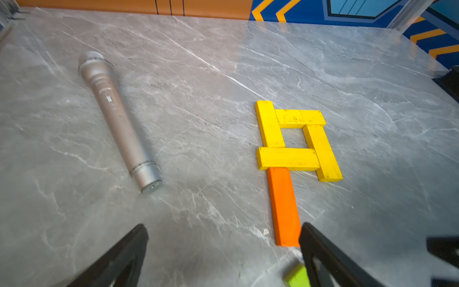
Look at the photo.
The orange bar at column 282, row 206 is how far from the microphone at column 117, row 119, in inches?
9.4 in

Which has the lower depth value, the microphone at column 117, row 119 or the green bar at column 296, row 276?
The green bar

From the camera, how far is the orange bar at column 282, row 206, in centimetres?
20.4 cm

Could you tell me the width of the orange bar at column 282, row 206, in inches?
1.3 in

